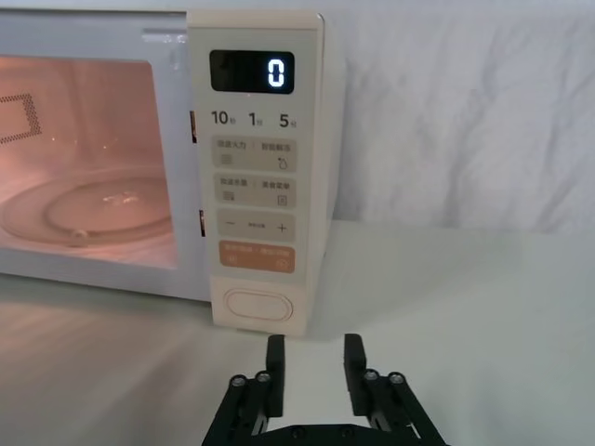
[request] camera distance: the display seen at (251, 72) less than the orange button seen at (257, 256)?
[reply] yes
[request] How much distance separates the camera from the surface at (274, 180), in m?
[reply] Estimated at 0.248m.
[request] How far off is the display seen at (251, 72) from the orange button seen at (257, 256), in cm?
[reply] Roughly 12.9cm.
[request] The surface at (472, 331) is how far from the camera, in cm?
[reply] 34.0cm.
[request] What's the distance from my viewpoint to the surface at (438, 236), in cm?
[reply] The surface at (438, 236) sits about 50.8cm away.
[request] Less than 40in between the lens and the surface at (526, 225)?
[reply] yes
